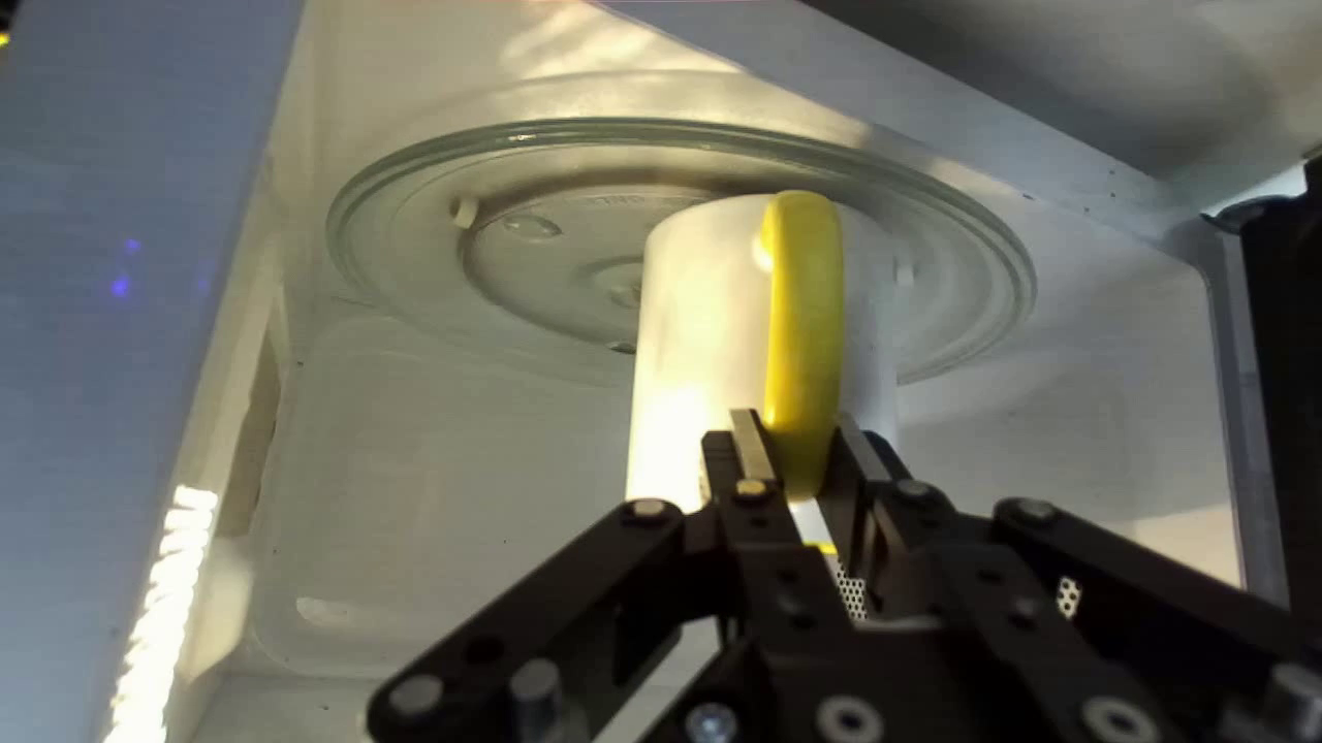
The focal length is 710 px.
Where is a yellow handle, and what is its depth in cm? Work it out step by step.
Position in the image: (800, 220)
Edge pixels: (801, 191), (806, 497)
Size in the image = √((806 - 801)² + (497 - 191)²) = 306 px
Actual size ≈ 7.2 cm
Depth = focal length · actual size / size in the image = 710 · 7.2 / 306 = 16.7 cm
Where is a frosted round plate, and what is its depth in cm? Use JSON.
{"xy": [489, 228], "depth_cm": 25.4}
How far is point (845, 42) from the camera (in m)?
0.187
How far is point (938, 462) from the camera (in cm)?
35.1
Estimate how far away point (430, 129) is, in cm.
19.6
